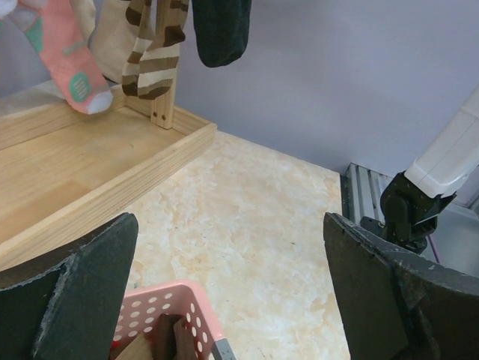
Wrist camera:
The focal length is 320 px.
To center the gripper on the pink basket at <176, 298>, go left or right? left
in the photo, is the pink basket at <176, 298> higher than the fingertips no
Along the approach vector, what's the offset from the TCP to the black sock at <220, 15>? 0.289 m
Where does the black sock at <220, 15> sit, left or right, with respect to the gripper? left
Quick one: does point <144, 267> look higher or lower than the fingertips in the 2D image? lower
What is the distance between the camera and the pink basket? 0.306 m
